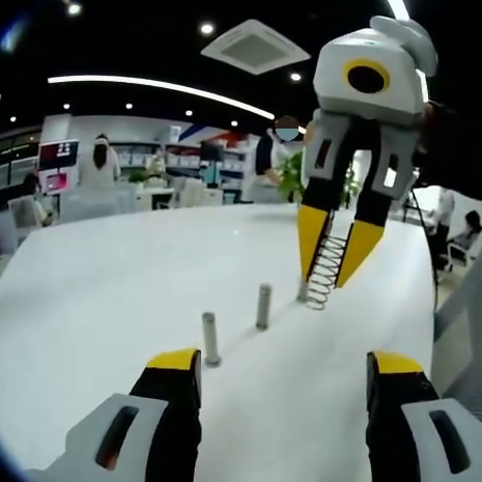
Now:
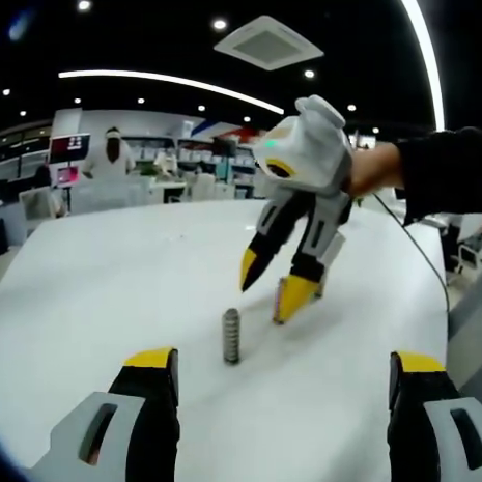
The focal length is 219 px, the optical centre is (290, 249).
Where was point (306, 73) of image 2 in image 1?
[292, 76]
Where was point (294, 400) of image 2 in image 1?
[276, 402]
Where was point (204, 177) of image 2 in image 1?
[192, 182]
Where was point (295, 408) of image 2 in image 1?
[277, 410]
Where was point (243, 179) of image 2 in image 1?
[231, 184]
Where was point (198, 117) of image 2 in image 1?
[185, 122]
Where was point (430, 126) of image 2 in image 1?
hidden
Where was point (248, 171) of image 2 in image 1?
[236, 176]
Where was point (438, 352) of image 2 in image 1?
[425, 352]
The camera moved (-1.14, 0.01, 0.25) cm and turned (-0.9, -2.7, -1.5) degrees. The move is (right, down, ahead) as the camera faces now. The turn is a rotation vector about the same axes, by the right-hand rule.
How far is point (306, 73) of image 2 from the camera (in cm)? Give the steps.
Same point in image 1: (292, 76)
Lens distortion: too large to triangulate
Depth ≈ 274.0 cm
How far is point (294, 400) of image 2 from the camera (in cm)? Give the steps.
Same point in image 1: (276, 402)
Lens distortion: too large to triangulate
Depth ≈ 15.2 cm
